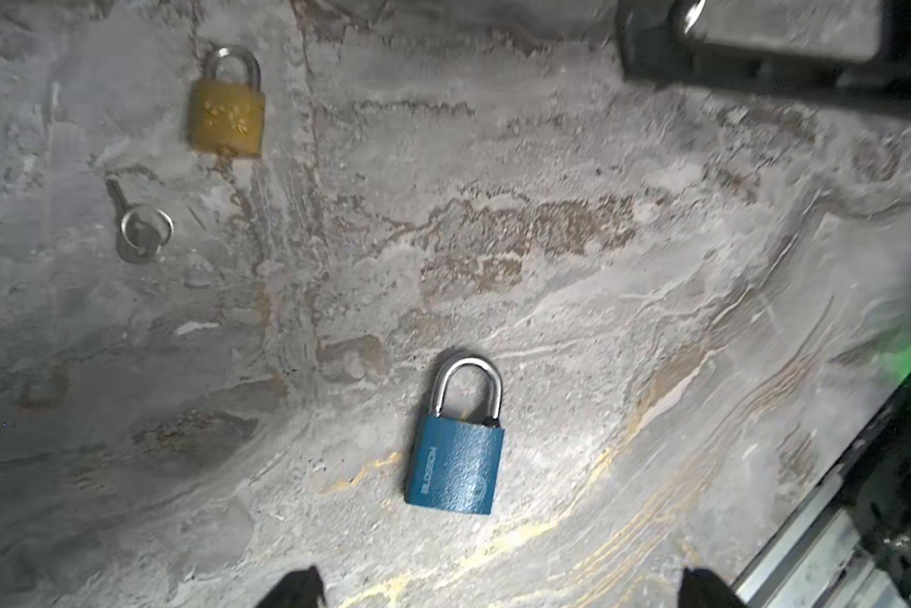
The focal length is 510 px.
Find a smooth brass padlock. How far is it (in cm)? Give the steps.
Position in the image: (227, 110)
Edge pixels: (223, 157), (232, 45)
Apparent size = sqrt((232 - 223)**2 + (157 - 45)**2) = 112 px
Physical size ~ 4.7 cm
Distance from the camera = focal length * physical size / apparent size = 510 * 4.7 / 112 = 21.4 cm
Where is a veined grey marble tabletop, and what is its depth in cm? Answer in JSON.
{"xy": [576, 241], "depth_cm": 26.0}
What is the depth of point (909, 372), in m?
0.330
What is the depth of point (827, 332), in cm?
31.1
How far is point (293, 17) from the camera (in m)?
0.225
